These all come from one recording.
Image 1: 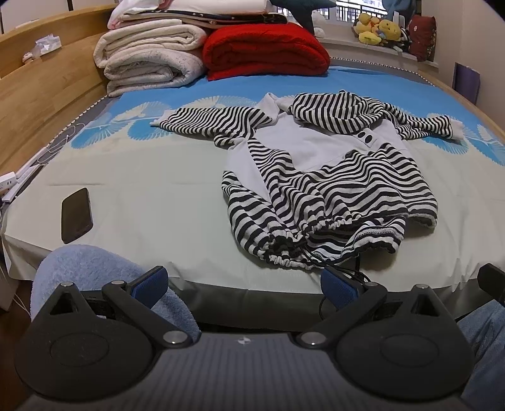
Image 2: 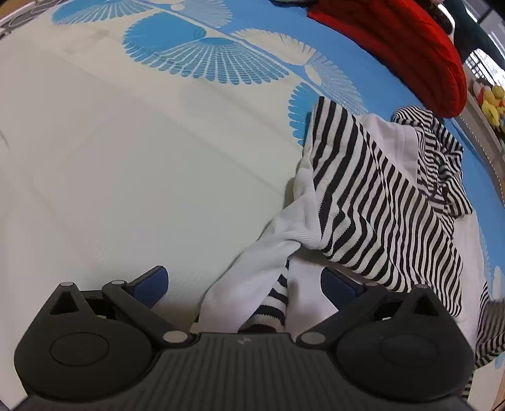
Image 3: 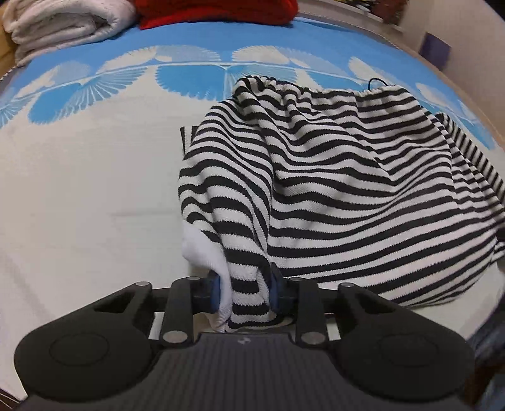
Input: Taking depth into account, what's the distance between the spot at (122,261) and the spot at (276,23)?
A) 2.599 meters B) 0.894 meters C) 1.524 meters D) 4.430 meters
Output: B
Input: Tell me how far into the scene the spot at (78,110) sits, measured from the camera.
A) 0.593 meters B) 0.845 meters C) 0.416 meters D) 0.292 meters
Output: D
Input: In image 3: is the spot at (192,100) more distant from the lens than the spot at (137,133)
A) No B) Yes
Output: B
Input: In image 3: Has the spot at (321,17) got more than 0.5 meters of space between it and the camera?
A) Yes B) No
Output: A
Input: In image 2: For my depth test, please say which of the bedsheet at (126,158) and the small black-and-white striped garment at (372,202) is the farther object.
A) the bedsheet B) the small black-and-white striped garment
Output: B
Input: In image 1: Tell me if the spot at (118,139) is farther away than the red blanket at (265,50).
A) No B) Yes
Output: A
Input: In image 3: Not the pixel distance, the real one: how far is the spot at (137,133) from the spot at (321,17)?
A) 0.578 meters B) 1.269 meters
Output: B
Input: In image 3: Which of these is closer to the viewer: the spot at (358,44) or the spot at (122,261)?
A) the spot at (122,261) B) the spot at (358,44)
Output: A
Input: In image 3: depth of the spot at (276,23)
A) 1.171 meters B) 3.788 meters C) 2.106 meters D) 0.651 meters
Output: D
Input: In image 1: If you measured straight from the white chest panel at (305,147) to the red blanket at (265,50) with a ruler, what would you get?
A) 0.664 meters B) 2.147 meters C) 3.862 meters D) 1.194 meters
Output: A
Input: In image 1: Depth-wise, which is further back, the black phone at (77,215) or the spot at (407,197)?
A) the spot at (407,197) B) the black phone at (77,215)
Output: B
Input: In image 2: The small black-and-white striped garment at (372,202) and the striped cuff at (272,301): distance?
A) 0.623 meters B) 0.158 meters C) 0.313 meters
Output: B
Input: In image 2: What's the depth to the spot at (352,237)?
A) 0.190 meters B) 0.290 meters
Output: A
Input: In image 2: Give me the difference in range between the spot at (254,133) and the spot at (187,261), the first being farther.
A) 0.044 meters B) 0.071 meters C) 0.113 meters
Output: B
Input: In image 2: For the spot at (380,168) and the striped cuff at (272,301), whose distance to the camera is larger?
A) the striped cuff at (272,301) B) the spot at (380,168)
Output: B
